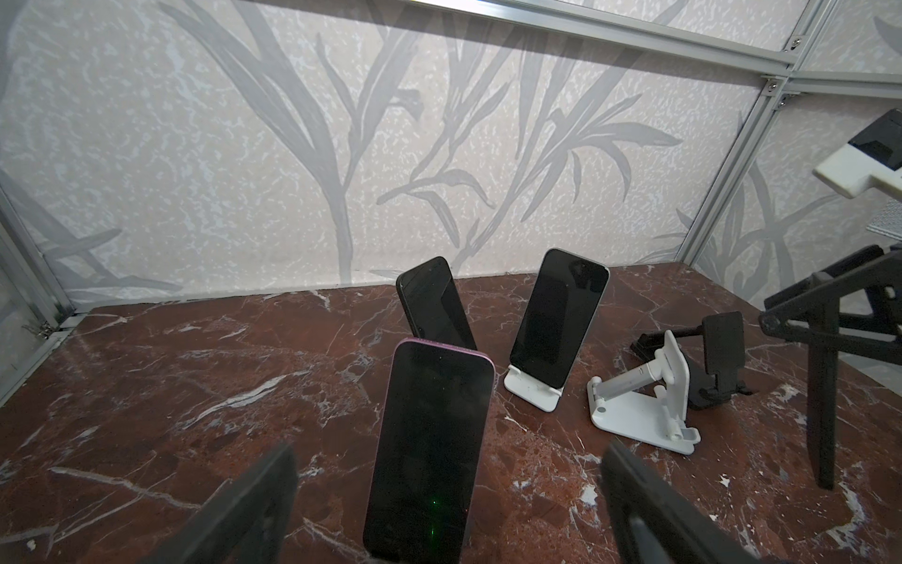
**Question:** Which way should I slide the crop box to centre the dark stand seen at (715, 382), left or right?
**Answer:** right

**Question:** If the next step is backing off from the dark phone seen at (571, 280), which way, right or left in the camera image, should the gripper head?
**Answer:** left

**Question:** After a quarter turn to the left, which edge would the dark stand seen at (715, 382) be closer to, the bottom or top?
**Answer:** top

